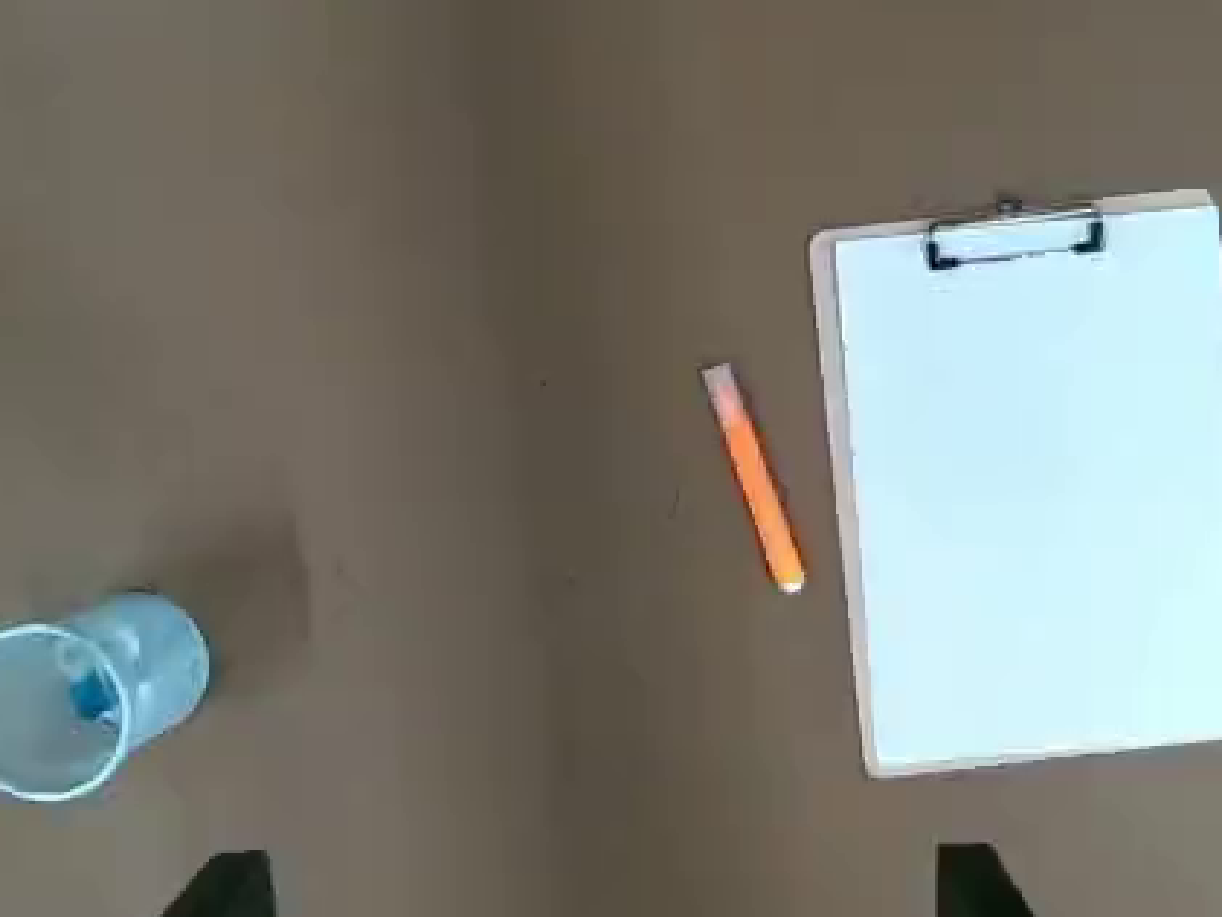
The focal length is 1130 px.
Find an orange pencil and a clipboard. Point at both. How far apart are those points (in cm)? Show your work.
Orange pencil: at (721, 384), depth ≈ 62.2 cm
Clipboard: at (1026, 361), depth ≈ 61.9 cm
Difference in the image plane ≈ 16.8 cm
Depth difference = 62.2 - 61.9 = 0.3 cm
Total distance = √(difference in the image plane² + depth difference²) = √(16.8² + 0.3²) = 16.8 cm
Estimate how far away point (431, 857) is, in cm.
65.1
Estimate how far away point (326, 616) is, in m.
0.642
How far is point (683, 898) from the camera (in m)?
0.649
